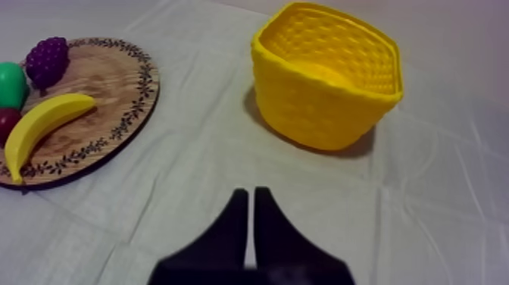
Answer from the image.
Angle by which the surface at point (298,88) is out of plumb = 8 deg
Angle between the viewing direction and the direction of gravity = 42 deg
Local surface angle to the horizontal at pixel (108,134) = 6 deg
